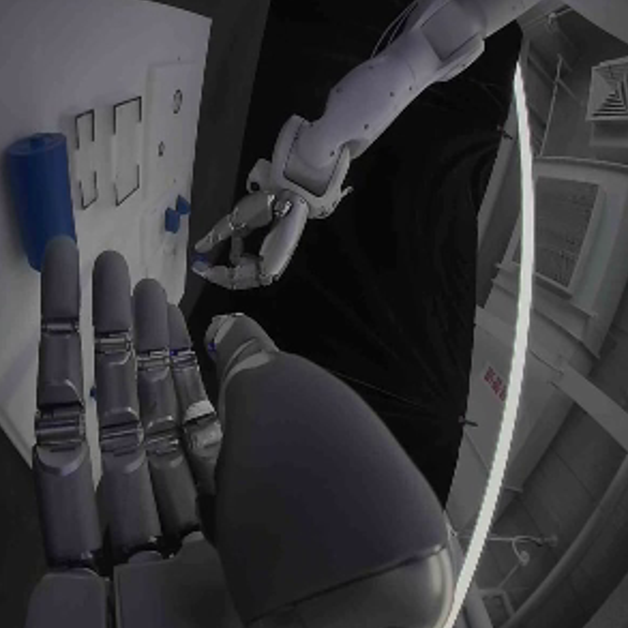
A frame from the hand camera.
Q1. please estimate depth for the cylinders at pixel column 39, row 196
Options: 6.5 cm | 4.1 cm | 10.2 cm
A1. 10.2 cm

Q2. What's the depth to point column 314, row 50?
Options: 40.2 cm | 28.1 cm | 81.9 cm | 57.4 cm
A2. 81.9 cm

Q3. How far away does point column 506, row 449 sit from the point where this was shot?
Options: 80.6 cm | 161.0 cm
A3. 161.0 cm

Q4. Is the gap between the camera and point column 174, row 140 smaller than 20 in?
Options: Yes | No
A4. Yes

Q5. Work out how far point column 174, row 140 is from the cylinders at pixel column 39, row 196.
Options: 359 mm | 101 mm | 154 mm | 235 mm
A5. 235 mm

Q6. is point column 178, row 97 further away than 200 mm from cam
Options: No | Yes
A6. Yes

